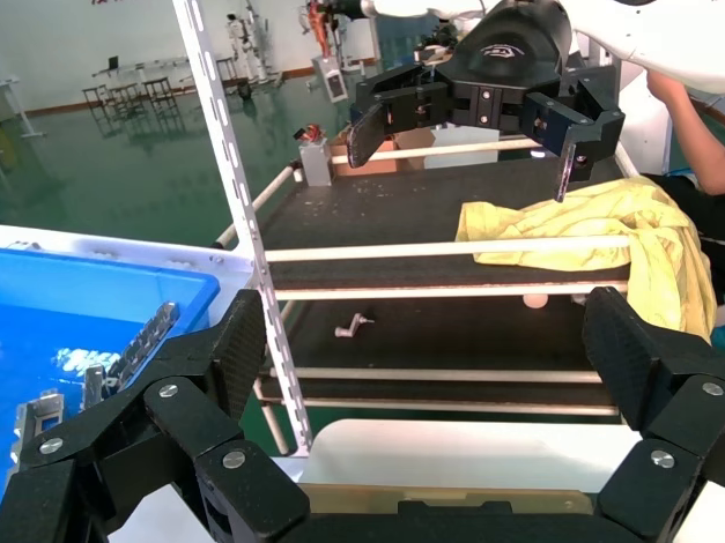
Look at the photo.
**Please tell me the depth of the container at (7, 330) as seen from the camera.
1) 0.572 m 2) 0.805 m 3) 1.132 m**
1) 0.572 m

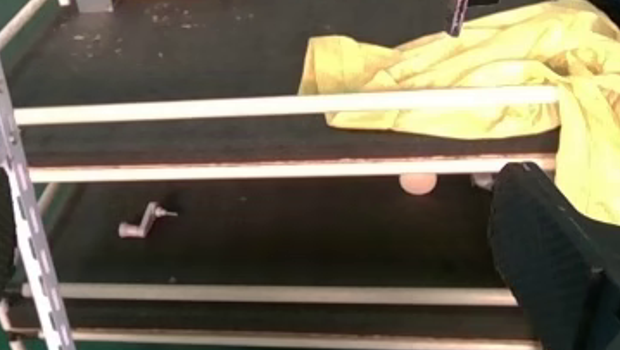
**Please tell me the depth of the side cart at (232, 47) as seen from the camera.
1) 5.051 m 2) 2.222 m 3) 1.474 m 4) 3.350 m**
3) 1.474 m

